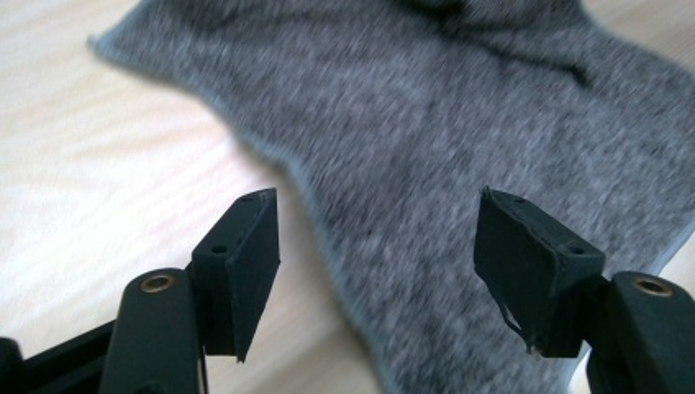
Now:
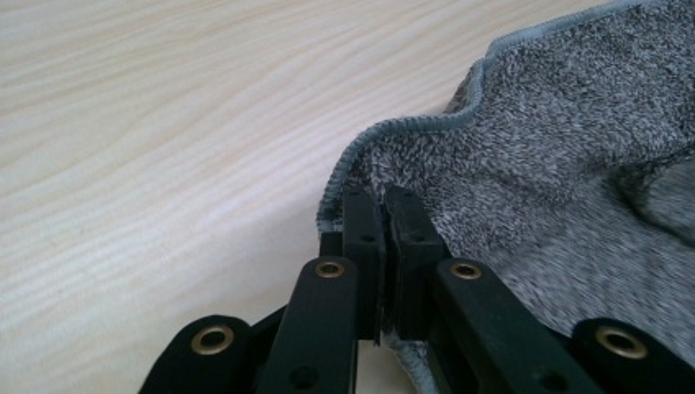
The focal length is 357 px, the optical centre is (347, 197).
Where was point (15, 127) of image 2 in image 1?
out of view
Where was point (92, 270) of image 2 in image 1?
out of view
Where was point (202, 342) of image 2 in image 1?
on the gripper
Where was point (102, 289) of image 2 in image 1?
out of view
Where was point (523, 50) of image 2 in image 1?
out of view
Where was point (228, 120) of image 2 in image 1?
out of view
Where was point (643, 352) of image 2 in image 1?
on the gripper
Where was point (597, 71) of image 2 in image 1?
out of view
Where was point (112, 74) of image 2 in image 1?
out of view
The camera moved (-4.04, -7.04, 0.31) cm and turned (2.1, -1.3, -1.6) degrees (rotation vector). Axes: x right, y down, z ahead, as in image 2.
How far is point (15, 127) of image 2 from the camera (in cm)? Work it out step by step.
In image 1: out of view, so can't triangulate
Depth by eye ≈ 18.6 cm
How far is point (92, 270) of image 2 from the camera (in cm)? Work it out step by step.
In image 1: out of view, so can't triangulate
Depth by eye ≈ 15.9 cm
